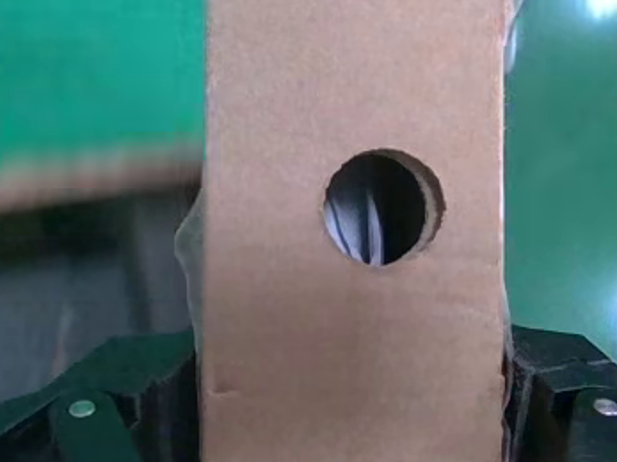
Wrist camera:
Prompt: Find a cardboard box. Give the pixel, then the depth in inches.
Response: (351, 294), 5.0 inches

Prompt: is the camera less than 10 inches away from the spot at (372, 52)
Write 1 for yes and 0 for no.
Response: 1

